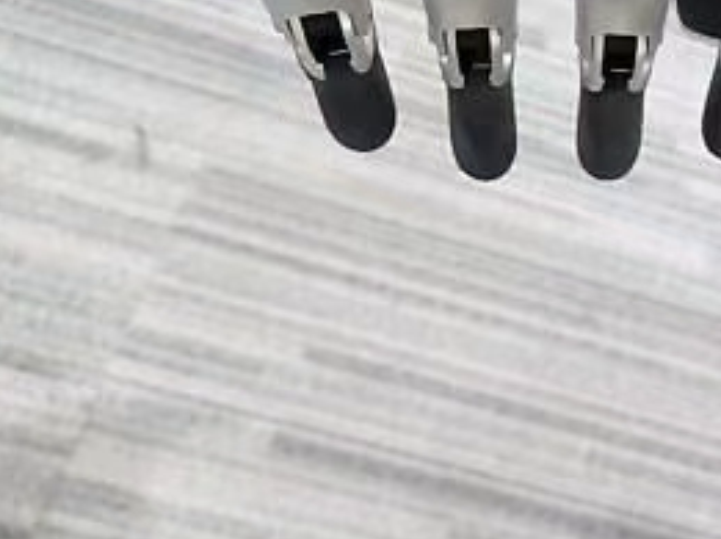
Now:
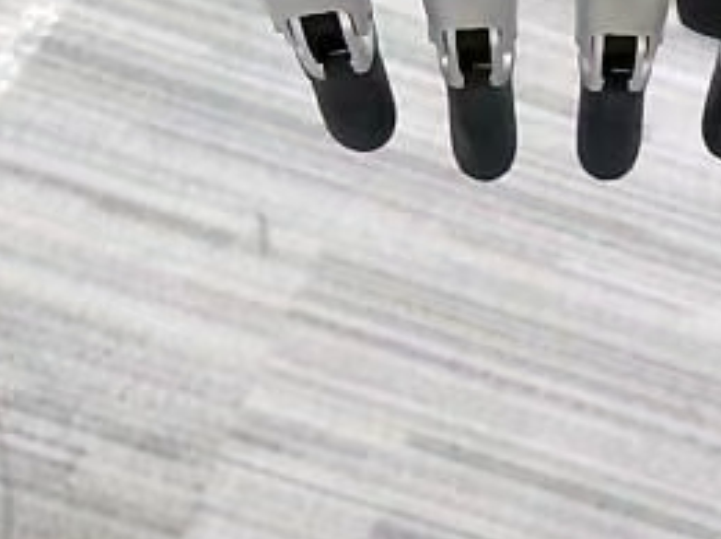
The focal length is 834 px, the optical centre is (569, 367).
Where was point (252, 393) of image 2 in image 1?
[138, 311]
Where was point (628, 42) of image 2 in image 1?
on the gripper
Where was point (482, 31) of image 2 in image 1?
on the gripper
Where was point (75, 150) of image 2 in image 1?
out of view
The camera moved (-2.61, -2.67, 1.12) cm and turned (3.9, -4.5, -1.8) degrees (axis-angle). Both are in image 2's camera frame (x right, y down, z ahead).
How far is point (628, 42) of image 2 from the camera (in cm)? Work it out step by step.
Same point in image 1: it moves with the camera, so can't triangulate
Depth ≈ 16.9 cm
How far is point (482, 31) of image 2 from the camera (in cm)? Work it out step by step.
Same point in image 1: it moves with the camera, so can't triangulate
Depth ≈ 16.9 cm
